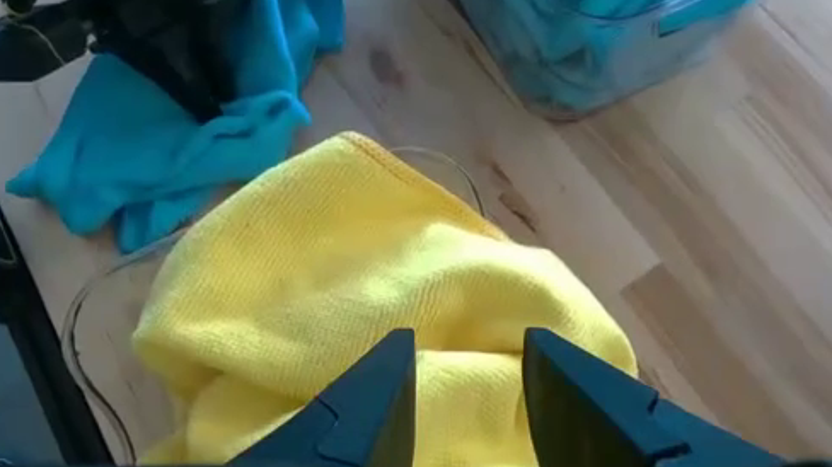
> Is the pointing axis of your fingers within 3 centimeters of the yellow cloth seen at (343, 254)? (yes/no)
no
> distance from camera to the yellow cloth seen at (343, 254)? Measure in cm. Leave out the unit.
20.2
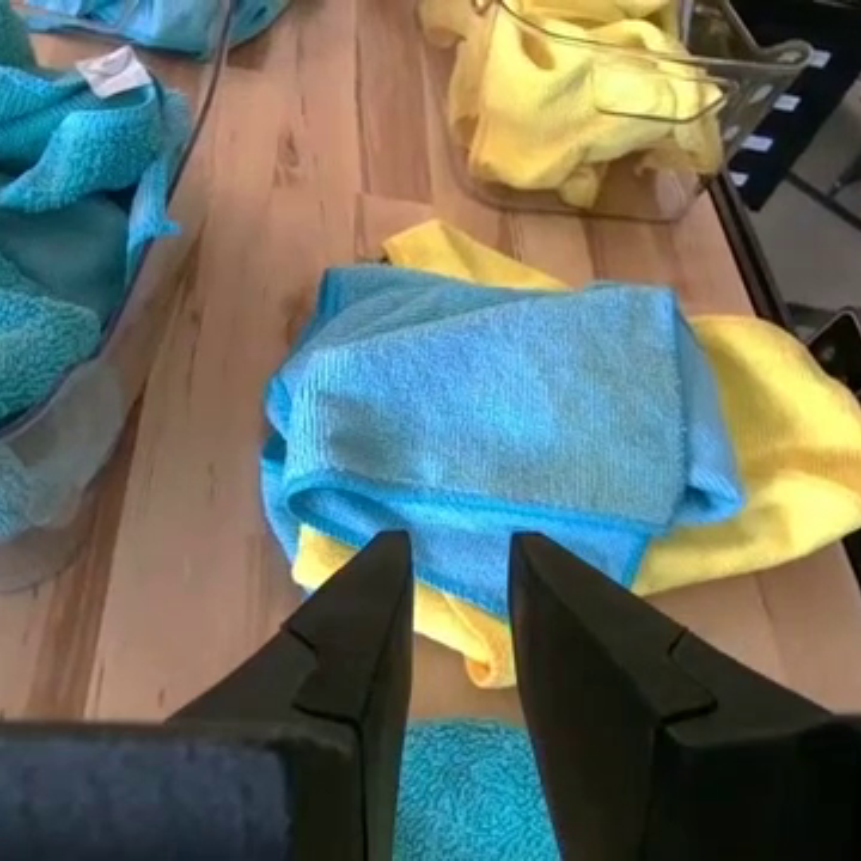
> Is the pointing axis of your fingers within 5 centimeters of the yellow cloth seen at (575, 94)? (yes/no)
no
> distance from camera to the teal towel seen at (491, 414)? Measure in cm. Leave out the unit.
28.4
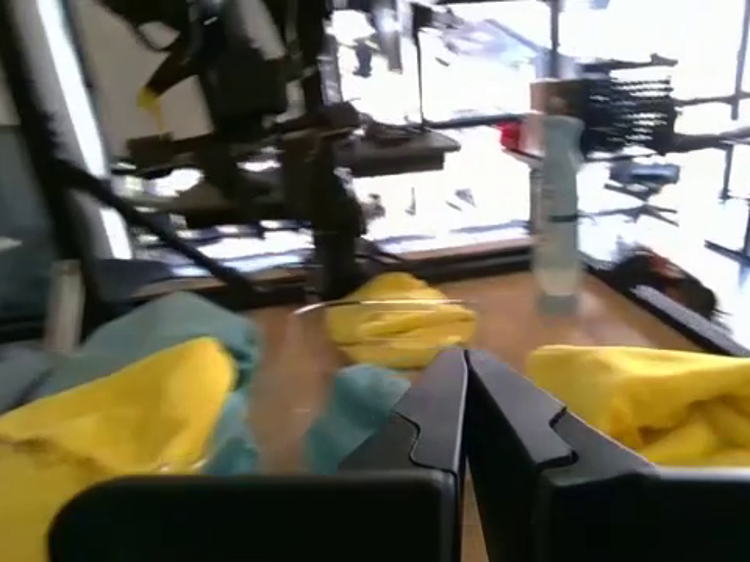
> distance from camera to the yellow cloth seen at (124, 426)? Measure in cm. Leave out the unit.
36.3
